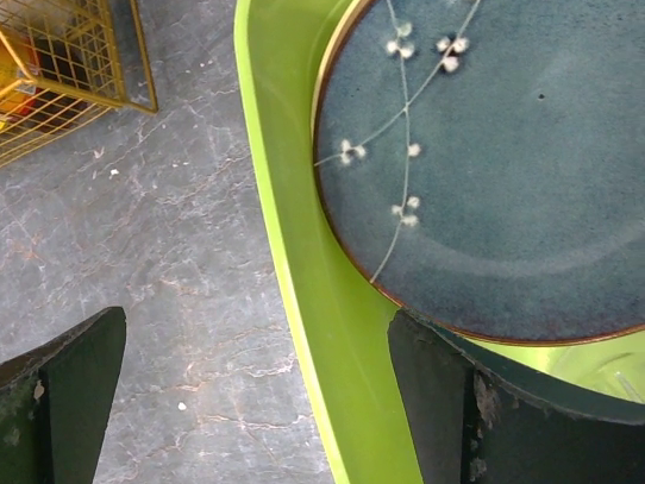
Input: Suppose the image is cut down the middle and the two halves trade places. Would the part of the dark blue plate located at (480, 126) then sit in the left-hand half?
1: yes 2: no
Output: 1: yes
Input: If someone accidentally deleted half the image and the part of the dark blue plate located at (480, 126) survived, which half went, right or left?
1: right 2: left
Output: 2: left
